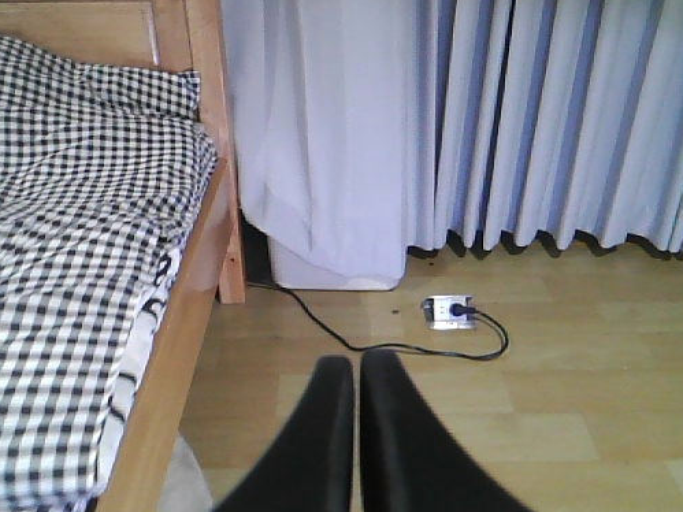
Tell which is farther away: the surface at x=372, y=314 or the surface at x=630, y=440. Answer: surface at x=372, y=314
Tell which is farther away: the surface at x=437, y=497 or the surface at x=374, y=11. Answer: surface at x=374, y=11
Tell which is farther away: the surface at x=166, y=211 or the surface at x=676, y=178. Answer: surface at x=676, y=178
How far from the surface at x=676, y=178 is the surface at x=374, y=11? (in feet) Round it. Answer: 3
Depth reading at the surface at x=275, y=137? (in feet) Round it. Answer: 5
